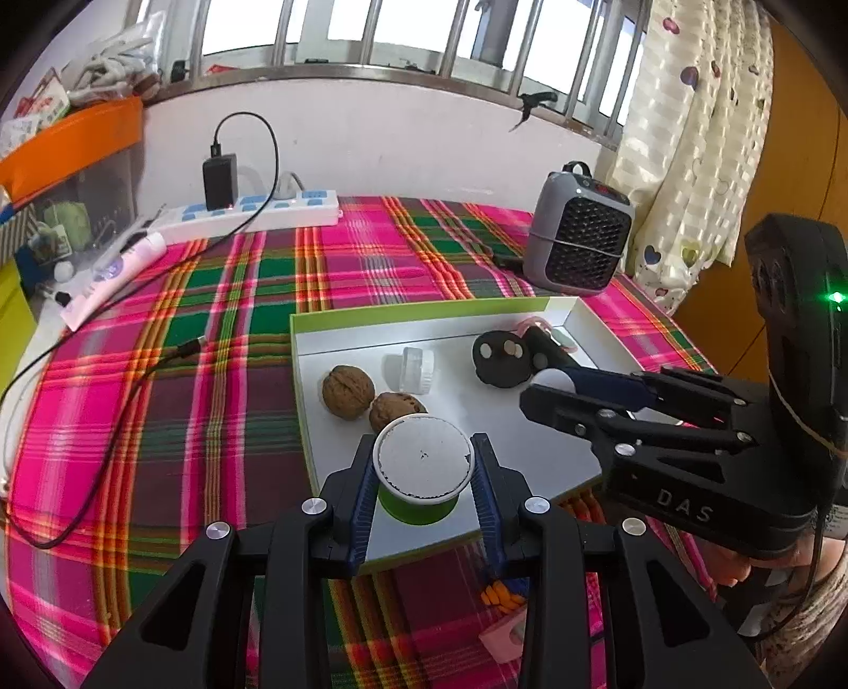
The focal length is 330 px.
What's the white lid's width? (in centimetres) Round it. Answer in JSON.
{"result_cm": 3}
